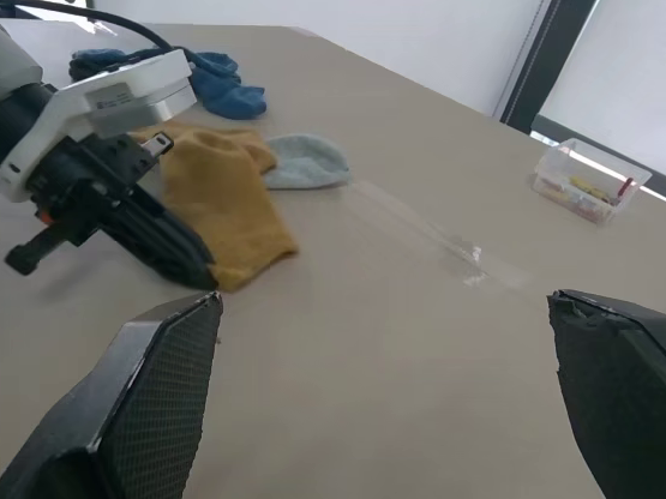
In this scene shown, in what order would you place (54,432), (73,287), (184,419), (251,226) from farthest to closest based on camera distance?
1. (251,226)
2. (73,287)
3. (184,419)
4. (54,432)

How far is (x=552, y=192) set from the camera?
1.646 feet

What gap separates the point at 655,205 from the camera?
0.559 m

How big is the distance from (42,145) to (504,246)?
33.5 centimetres

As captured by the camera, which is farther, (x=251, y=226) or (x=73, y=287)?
(x=251, y=226)

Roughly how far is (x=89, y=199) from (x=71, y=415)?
0.708 feet

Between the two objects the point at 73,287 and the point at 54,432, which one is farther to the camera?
the point at 73,287

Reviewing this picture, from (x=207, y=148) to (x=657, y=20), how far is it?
0.785m

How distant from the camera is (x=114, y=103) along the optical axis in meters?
0.238

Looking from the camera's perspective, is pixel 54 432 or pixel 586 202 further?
pixel 586 202

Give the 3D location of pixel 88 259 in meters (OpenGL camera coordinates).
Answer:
(-0.142, -0.006, -0.274)

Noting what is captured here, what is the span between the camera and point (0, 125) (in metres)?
0.243

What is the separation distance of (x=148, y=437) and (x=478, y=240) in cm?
36.3

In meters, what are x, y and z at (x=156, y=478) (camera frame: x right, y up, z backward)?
(-0.025, -0.033, -0.067)

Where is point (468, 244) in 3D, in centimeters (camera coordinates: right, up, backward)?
(11.2, 0.4, -38.8)

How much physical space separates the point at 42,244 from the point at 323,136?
319mm

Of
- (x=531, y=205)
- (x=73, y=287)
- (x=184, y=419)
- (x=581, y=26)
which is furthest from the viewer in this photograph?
(x=581, y=26)

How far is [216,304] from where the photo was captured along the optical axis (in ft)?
0.325

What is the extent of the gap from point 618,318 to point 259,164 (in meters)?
0.339

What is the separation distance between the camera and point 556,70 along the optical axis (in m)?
0.818

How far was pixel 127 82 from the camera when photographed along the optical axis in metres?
0.233

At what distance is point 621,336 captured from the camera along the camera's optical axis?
7.2 cm

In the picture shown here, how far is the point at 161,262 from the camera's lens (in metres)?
0.274
